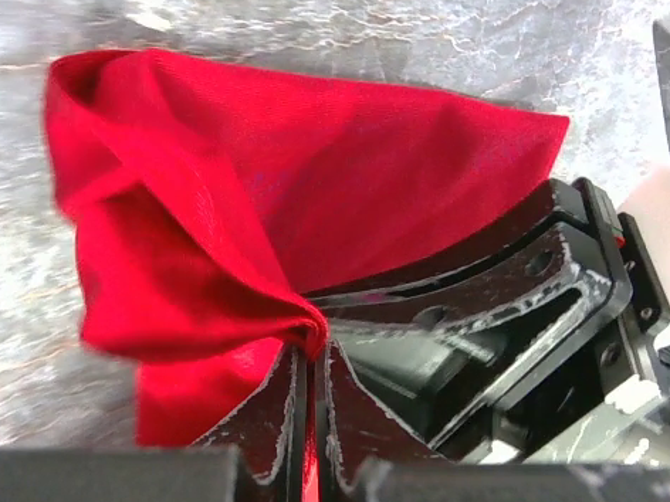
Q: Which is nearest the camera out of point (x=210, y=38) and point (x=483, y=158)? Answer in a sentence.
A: Between point (x=210, y=38) and point (x=483, y=158), the one that comes first in depth is point (x=210, y=38).
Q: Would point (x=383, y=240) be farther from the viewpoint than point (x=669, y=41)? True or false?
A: true
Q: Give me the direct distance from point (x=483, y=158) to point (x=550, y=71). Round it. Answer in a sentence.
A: Measured point to point, point (x=483, y=158) and point (x=550, y=71) are 5 centimeters apart.
